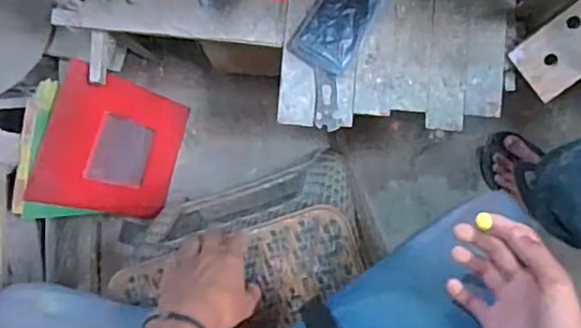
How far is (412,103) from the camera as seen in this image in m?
0.868

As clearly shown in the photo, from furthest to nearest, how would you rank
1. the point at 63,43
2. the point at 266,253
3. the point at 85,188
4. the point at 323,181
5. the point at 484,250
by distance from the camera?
the point at 63,43 → the point at 85,188 → the point at 323,181 → the point at 266,253 → the point at 484,250

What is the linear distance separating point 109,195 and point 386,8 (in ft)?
1.778

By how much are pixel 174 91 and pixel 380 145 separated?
39.1cm

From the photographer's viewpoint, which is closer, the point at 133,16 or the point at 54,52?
the point at 133,16

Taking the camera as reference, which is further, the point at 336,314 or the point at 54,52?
the point at 54,52

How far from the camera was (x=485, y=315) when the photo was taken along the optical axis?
50.6 cm

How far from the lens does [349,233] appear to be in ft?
2.320

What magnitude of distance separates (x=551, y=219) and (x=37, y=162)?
0.689 meters

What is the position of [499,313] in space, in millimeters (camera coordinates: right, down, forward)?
(166, 118, 500)

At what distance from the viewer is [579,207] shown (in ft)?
2.149

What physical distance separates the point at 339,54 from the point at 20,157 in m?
0.464

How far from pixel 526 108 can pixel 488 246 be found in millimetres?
684

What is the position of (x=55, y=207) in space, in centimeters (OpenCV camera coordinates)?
(-35.3, 6.3, 97.7)

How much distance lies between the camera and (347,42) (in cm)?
85.4

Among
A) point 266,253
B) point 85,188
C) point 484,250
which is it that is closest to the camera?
point 484,250

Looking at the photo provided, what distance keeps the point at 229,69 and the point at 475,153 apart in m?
0.468

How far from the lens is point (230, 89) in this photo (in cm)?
117.0

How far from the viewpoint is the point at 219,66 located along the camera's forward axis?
44.73 inches

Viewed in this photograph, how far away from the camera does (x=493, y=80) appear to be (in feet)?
2.828

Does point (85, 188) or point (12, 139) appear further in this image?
point (85, 188)

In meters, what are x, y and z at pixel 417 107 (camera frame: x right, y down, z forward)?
(0.176, -0.079, 0.867)

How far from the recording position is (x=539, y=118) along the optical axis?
44.18 inches
